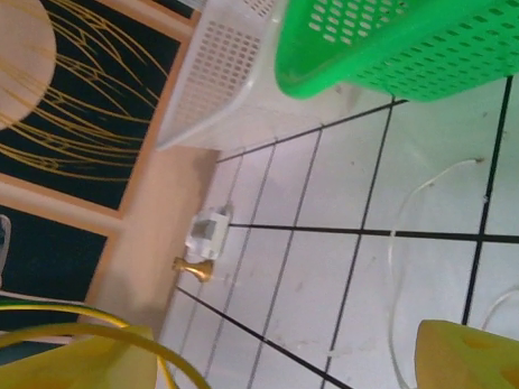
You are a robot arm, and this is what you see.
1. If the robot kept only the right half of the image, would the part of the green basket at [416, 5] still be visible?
Yes.
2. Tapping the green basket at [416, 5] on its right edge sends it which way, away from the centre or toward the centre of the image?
Toward the centre.
